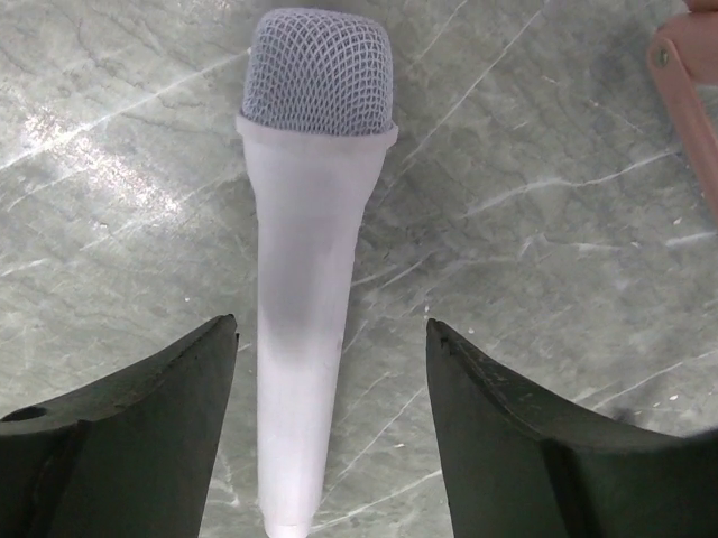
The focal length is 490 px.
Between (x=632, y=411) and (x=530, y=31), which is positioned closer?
(x=530, y=31)

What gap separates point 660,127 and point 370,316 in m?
0.14

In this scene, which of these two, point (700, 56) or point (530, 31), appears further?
point (530, 31)

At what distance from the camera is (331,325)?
0.618 feet

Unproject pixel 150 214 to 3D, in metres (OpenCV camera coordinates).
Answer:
(-0.080, -0.021, 0.184)

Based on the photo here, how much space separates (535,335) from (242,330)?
0.14 metres

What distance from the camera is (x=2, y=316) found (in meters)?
0.19

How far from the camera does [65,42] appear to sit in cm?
15.5

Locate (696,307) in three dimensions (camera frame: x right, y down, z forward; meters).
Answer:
(0.170, 0.020, 0.245)

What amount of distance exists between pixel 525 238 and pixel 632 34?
3.39 inches

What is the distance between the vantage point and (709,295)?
0.798 ft

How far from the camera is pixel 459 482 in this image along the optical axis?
10.7cm

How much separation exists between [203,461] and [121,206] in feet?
0.35

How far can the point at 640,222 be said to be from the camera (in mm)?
218

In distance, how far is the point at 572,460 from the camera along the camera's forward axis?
0.173 ft

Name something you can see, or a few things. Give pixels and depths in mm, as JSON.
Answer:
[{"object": "white microphone", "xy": [315, 257], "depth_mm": 170}]

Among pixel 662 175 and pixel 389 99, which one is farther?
pixel 662 175

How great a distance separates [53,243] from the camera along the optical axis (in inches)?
7.19
